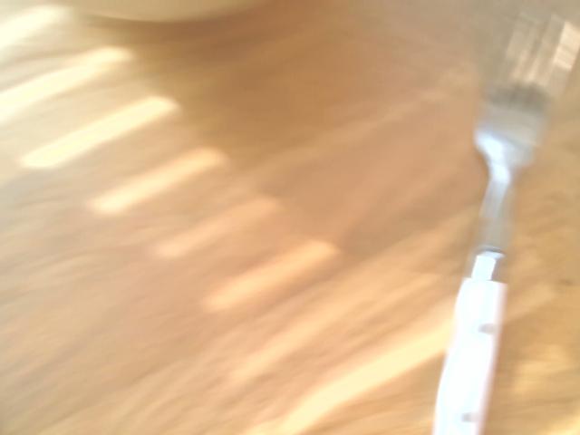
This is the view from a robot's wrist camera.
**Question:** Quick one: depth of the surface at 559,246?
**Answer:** 0.234 m

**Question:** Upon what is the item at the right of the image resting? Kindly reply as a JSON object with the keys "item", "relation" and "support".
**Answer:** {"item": "fork", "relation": "on", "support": "wood-grained surface"}

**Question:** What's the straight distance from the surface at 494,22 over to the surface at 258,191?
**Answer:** 0.127 m

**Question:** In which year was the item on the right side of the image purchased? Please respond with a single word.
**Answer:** Unknown

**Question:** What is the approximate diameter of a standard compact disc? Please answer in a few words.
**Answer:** About 12 centimetres

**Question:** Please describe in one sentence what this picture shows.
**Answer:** The blurry picture shows a fork with a white handle lying on a wood-grained surface crossed by stripes of light, with the edge of a pale, rounded object at the top.

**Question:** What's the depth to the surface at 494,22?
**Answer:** 0.242 m

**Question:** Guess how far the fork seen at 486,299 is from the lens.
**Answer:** 0.229 m

